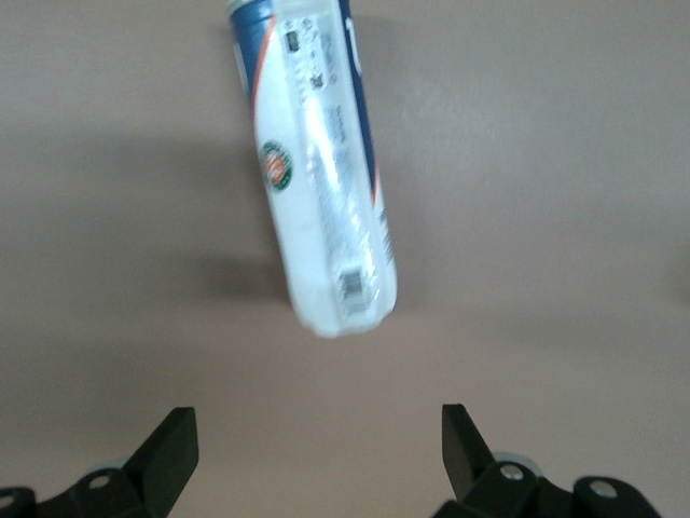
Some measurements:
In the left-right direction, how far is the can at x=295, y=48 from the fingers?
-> left: 1.7 centimeters
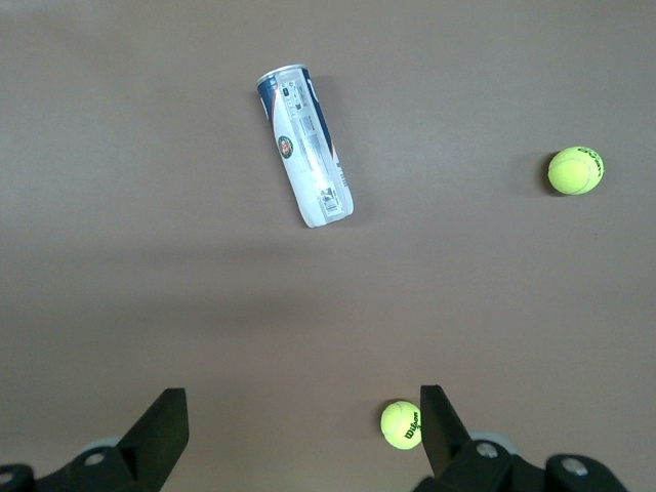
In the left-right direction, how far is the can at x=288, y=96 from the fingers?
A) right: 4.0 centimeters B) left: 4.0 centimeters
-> B
